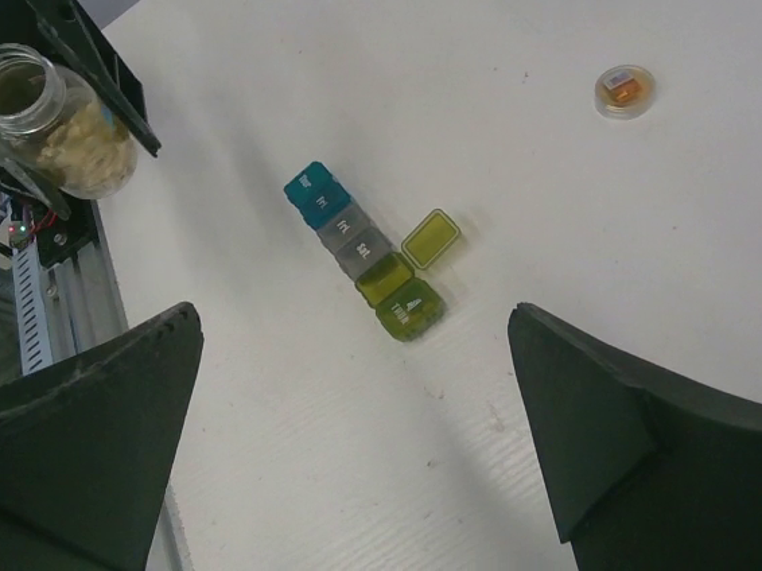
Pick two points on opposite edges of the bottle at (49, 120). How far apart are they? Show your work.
True span ≈ 4.6 cm
Edge pixels: (15, 155), (86, 84)
Span in the image = √((86 - 15)² + (155 - 84)²) = 100 px
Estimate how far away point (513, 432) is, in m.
0.32
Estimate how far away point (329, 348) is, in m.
0.39
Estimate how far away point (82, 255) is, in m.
0.54
